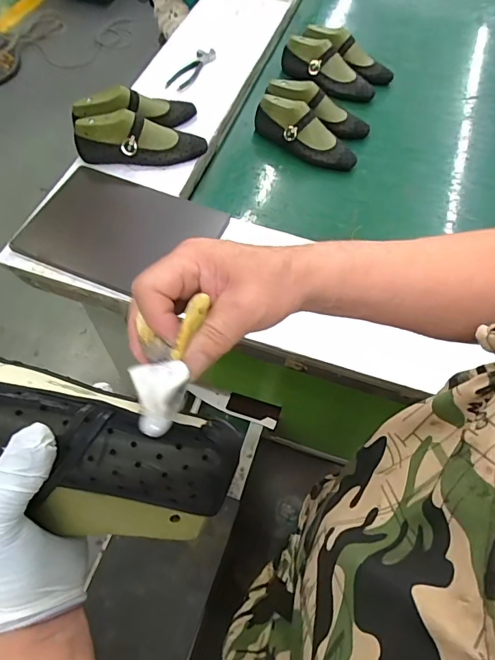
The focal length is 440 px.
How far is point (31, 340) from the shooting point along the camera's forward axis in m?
1.562

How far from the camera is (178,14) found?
4.972 ft

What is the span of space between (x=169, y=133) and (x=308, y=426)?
794mm

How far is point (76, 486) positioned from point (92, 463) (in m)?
0.020

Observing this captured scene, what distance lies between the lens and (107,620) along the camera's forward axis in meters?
0.912

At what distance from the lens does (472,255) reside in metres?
0.350

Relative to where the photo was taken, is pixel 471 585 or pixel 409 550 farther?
pixel 409 550

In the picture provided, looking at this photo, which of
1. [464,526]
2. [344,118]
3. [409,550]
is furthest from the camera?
[344,118]

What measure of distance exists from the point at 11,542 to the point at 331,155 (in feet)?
3.161

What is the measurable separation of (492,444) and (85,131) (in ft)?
3.035

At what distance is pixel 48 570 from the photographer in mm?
278

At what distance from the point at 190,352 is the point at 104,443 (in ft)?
0.265

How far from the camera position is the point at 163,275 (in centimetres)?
27.5

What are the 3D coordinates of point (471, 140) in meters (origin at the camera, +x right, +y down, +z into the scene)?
(0.536, -0.454, 1.061)

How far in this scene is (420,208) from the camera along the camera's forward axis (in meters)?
0.959

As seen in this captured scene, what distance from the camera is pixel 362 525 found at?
27.7 centimetres

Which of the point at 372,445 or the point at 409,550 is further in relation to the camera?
the point at 372,445

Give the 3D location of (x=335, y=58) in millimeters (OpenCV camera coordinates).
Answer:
(220, -681, 1111)

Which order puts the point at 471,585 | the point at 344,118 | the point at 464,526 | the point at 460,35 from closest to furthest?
the point at 471,585 < the point at 464,526 < the point at 344,118 < the point at 460,35

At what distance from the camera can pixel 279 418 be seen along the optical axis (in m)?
1.147

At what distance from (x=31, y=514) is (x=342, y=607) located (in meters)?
0.203

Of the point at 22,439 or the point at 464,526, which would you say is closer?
the point at 464,526

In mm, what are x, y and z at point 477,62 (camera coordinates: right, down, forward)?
(631, -734, 1215)
